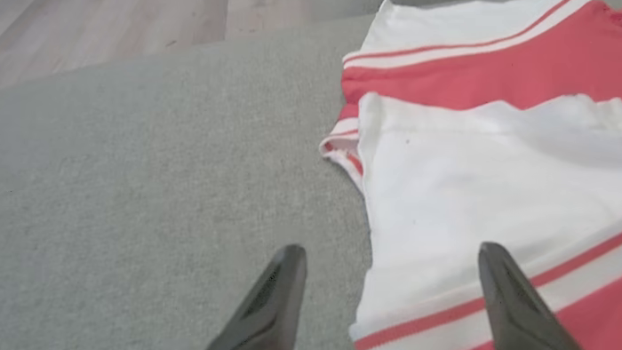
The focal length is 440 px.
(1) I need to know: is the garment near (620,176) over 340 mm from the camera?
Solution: no
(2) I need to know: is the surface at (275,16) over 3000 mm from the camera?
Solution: no
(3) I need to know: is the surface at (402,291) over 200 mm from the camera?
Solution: no
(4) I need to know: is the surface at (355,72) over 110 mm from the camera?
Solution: yes
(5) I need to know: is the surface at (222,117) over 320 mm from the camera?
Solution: no
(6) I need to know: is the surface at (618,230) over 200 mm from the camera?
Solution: no
